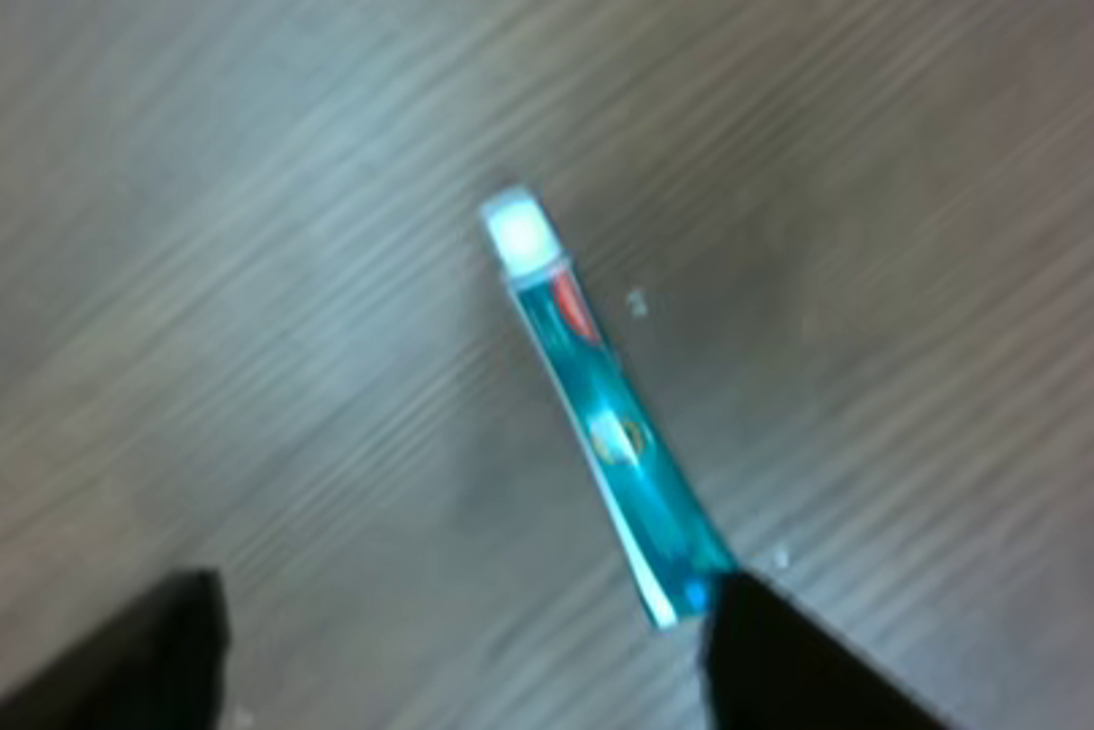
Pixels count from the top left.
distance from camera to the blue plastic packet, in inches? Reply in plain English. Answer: It's about 10.8 inches away.
